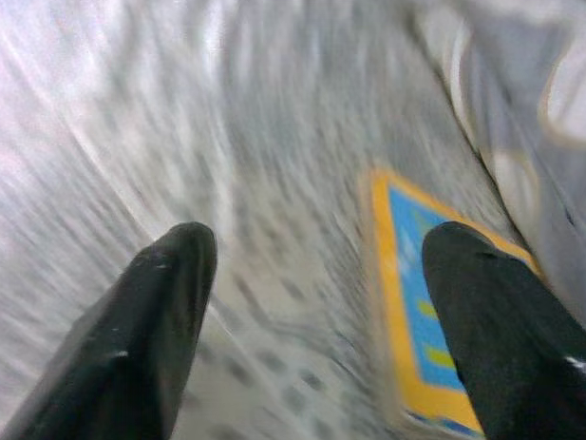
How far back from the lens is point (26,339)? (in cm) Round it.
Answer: 11 cm
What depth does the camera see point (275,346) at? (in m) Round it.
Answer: 0.15 m
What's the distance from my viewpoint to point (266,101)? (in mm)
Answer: 247 mm
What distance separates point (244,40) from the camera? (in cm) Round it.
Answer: 28 cm
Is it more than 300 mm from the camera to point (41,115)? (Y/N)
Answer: N
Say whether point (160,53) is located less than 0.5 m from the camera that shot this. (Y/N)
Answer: Y
